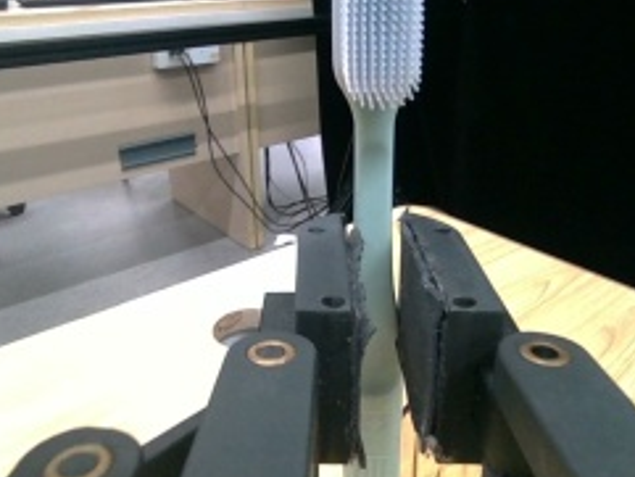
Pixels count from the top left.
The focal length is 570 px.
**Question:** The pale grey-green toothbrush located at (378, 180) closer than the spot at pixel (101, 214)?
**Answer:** yes

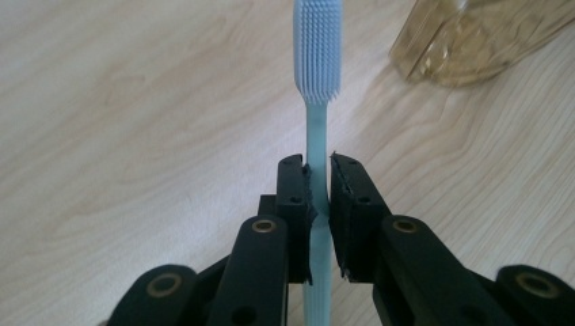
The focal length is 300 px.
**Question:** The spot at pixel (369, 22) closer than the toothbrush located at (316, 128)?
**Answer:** no

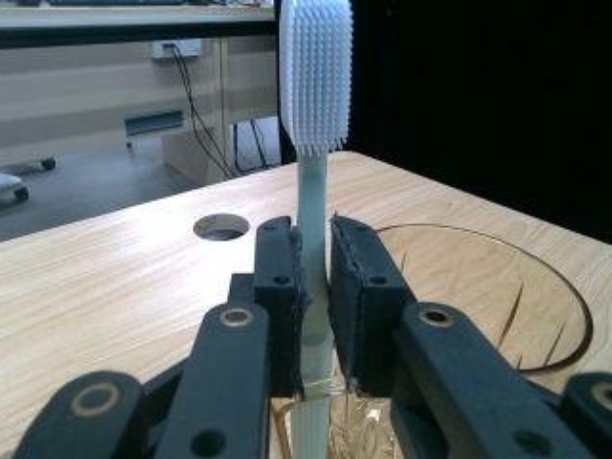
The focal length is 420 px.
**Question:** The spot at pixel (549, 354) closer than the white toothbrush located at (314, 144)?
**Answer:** no

